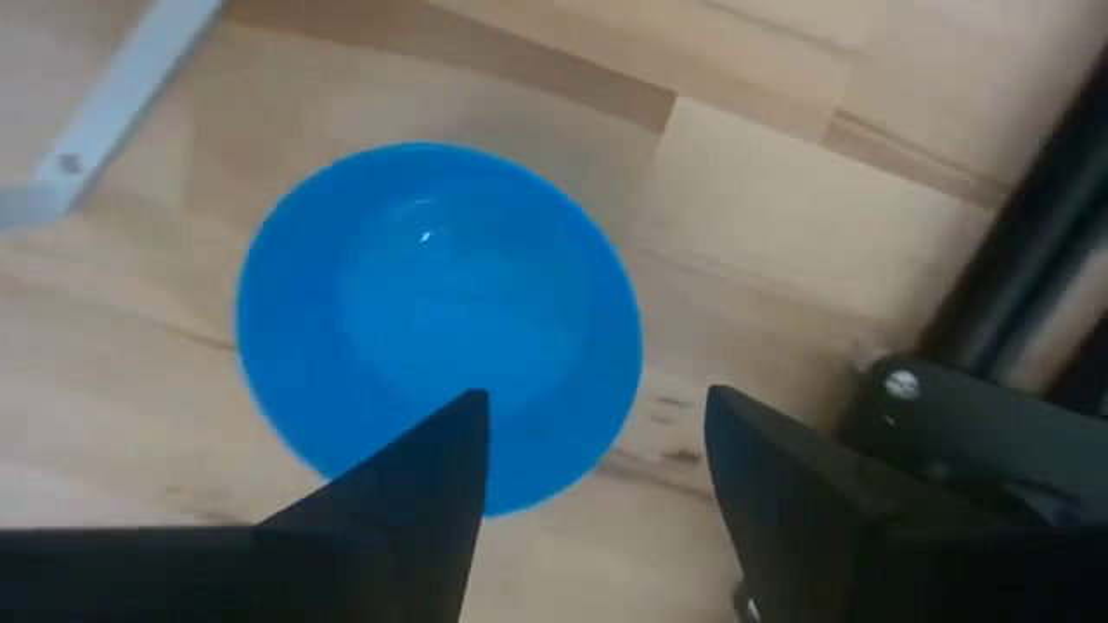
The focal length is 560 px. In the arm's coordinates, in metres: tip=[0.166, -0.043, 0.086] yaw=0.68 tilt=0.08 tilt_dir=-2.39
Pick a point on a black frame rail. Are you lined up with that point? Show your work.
Black frame rail: pixel (1022, 260)
Where the gripper would land: (600, 275)
Gap right in the picture ≈ 0.138 m
Gap up in the picture ≈ 0.009 m
Picture right, in the arm's axes = (cos(yaw), sin(yaw)) = (cos(0.68), sin(0.68)) = (0.778, 0.629)
Picture up, in the arm's axes = (-sin(yaw), cos(yaw)) = (-0.629, 0.778)
Move = gap right · picture right + gap up · picture up = 0.138 · (0.778, 0.629) + 0.009 · (-0.629, 0.778) = (0.102, 0.094) m
New position = tip + move = (0.166, -0.043) + (0.102, 0.094) = (0.268, 0.051) m
Distance to move = √(0.102² + 0.094²) = 0.139 m
Lined up (within 0.02 m)? 0.139 ≥ 0.02, so no
